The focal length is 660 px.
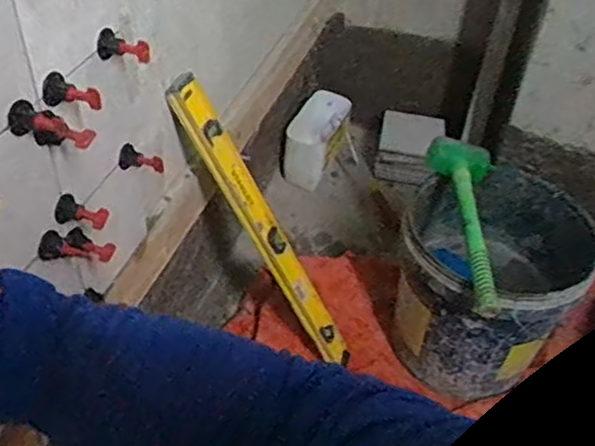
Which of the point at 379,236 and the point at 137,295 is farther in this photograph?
the point at 379,236

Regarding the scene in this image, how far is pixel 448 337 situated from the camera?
42.91 inches

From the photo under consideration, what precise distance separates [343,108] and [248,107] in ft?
1.571

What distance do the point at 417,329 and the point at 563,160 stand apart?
1.588ft

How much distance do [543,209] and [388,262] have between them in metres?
0.326

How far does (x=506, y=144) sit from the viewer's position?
4.425ft

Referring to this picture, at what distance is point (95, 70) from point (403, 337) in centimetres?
76.1

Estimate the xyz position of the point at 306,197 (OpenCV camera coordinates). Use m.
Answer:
(0.022, -0.065, 1.670)

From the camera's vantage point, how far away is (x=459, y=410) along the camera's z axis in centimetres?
119.1

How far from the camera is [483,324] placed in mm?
1026

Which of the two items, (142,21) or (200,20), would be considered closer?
(142,21)

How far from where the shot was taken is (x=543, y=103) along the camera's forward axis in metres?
1.250

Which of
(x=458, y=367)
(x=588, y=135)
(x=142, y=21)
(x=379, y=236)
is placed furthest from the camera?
(x=379, y=236)

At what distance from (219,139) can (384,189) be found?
2.464 ft

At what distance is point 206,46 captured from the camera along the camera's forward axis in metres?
0.965

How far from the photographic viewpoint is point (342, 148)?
5.358ft

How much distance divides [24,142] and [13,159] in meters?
0.019

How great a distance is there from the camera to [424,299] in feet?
3.580

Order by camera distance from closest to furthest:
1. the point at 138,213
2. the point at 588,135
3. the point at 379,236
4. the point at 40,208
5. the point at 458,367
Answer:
the point at 40,208, the point at 138,213, the point at 458,367, the point at 588,135, the point at 379,236

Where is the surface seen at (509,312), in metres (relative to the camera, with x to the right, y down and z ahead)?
(0.316, 0.133, 0.981)

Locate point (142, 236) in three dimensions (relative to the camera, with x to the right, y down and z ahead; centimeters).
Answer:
(-21.4, 1.9, 91.4)

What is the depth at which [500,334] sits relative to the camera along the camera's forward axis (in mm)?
1044

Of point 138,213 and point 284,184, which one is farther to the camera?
point 284,184
